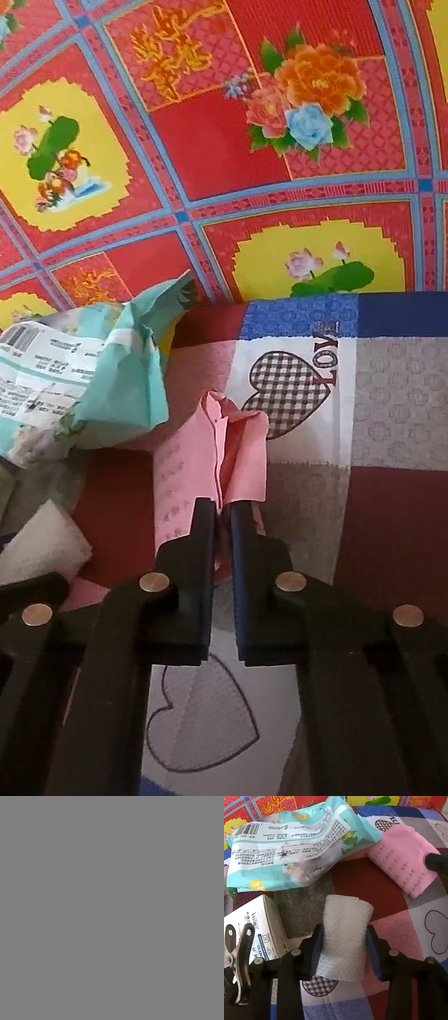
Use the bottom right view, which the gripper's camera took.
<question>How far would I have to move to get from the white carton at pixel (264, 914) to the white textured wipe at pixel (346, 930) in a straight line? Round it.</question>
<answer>The distance is about 7 centimetres.</answer>
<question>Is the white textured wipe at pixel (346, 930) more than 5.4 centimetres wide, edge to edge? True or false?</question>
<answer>False</answer>
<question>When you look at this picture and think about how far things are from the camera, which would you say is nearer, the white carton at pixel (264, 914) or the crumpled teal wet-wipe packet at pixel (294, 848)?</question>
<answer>The white carton is in front.</answer>
